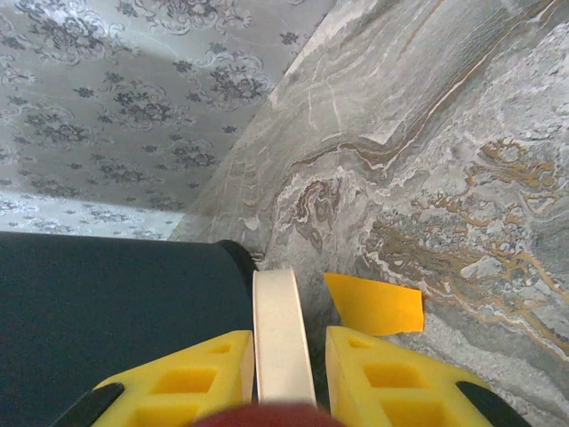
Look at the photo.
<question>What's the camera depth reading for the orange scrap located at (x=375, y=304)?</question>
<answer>~18.2 centimetres</answer>
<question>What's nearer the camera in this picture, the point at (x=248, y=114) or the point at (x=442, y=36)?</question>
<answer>The point at (x=442, y=36)</answer>
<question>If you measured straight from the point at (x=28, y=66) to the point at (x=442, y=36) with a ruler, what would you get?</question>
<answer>~28.7 centimetres</answer>
